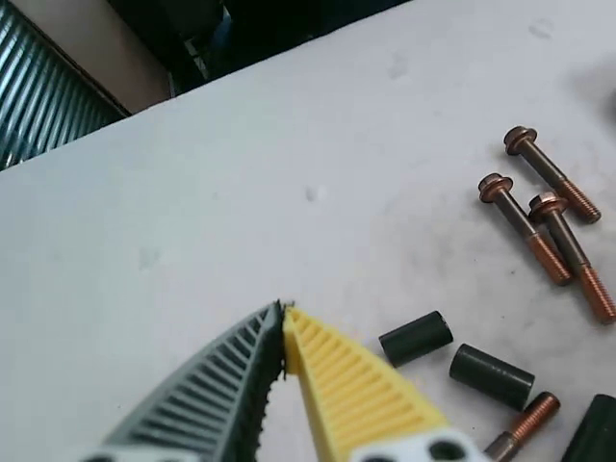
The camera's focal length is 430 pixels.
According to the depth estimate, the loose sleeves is 9 inches from the camera.
